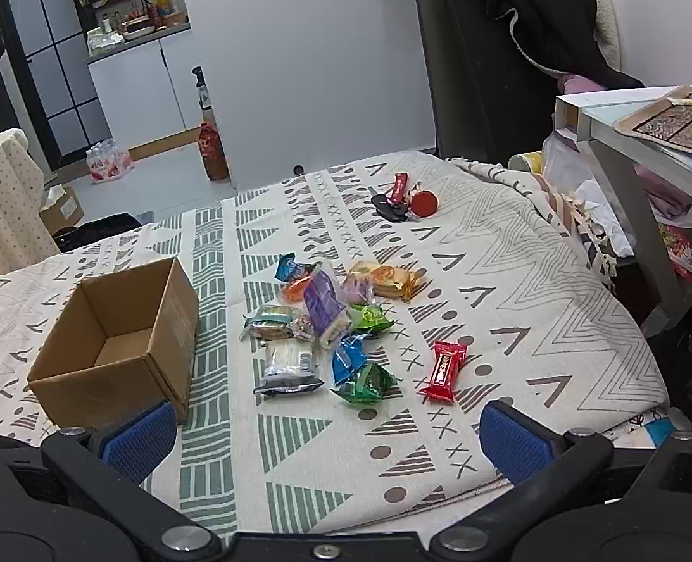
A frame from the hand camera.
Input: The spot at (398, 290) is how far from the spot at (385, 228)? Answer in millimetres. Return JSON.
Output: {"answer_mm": 168}
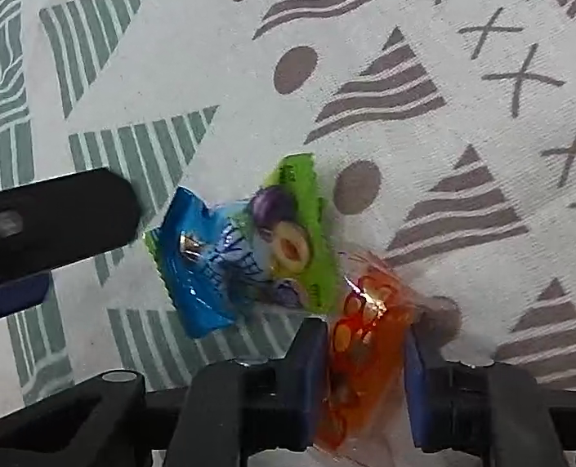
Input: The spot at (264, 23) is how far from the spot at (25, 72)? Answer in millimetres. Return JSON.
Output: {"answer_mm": 154}
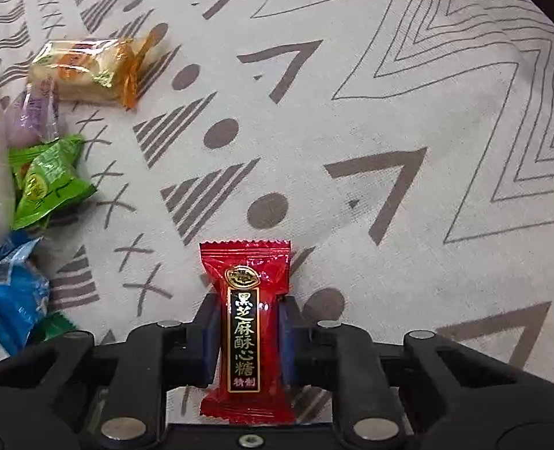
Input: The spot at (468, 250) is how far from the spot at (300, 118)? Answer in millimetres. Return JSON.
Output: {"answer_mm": 95}
